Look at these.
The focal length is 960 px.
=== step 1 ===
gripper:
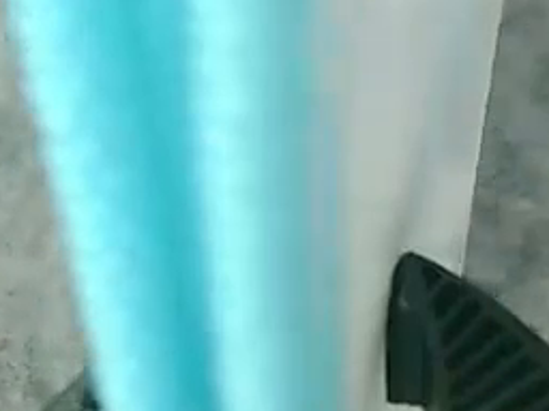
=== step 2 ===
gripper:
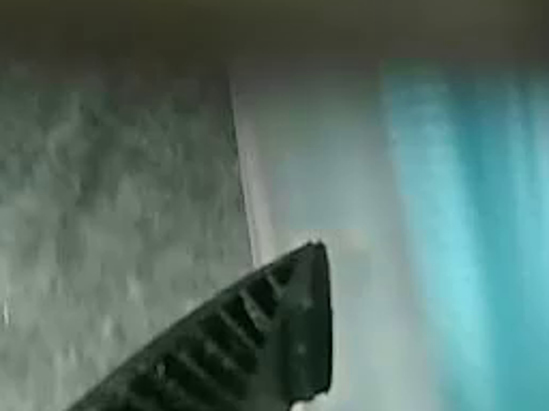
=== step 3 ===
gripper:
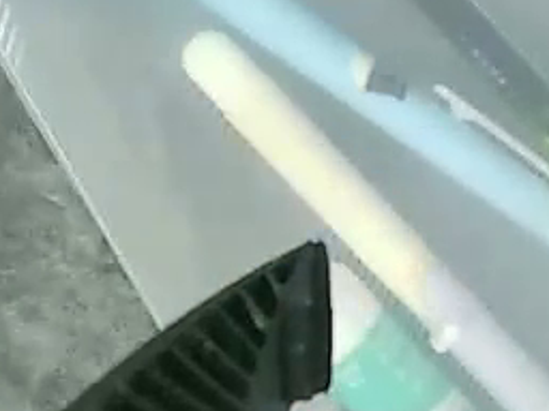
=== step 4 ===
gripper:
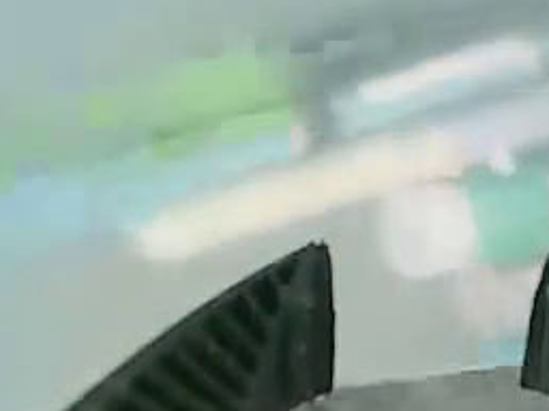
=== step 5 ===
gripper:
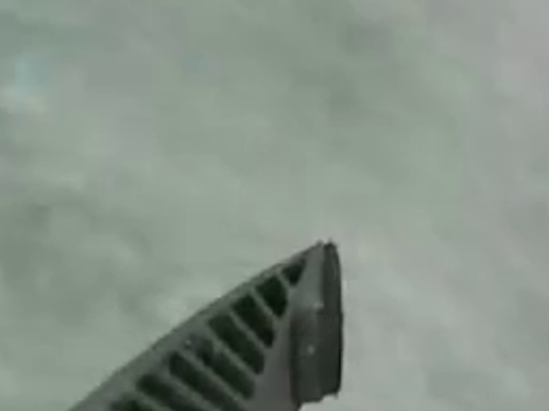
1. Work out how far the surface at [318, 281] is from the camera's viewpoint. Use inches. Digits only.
5.0
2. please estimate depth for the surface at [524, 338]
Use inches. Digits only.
13.8
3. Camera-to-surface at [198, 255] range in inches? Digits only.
13.4
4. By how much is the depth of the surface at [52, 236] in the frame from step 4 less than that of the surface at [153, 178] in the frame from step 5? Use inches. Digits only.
4.1
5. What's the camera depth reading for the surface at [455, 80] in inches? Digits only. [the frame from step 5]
14.3
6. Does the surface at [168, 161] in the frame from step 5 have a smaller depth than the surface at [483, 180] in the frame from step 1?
No.
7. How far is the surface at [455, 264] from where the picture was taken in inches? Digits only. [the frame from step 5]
13.9
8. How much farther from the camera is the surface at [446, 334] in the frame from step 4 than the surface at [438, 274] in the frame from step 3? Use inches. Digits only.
1.8
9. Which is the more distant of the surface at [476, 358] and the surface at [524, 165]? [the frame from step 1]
surface at [524, 165]
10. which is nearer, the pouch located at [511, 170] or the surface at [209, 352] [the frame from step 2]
surface at [209, 352]
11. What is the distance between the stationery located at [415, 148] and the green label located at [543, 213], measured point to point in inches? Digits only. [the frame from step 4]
1.4
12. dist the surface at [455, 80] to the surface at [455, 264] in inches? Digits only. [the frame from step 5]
2.8
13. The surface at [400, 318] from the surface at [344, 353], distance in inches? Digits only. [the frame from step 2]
0.6
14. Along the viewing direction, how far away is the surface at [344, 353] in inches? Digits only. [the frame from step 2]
8.4
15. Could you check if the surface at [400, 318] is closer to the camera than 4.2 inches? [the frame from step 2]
No.
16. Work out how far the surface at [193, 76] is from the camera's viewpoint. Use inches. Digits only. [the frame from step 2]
7.9
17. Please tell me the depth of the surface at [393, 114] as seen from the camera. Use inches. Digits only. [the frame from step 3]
7.7
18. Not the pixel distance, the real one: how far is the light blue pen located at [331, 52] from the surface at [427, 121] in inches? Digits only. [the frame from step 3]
1.0
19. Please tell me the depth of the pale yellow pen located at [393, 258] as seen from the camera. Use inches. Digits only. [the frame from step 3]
8.0
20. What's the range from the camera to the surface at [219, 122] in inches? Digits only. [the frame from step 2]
8.0
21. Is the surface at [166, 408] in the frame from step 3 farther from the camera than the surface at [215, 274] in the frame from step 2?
No.
